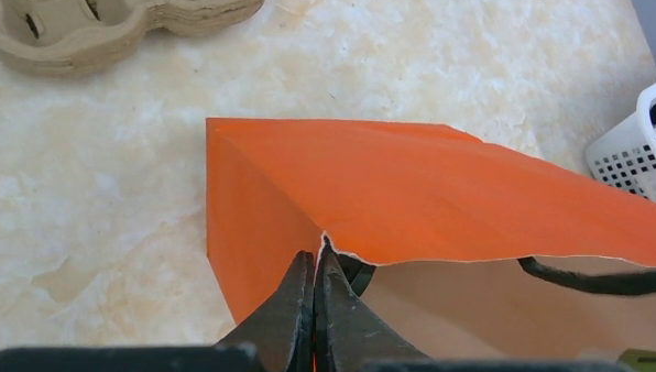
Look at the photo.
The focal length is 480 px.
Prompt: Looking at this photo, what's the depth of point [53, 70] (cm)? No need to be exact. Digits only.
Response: 32

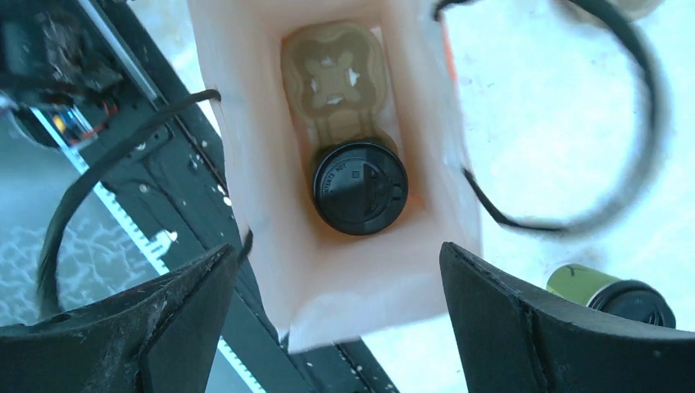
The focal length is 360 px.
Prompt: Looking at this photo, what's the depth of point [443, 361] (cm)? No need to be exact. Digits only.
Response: 50

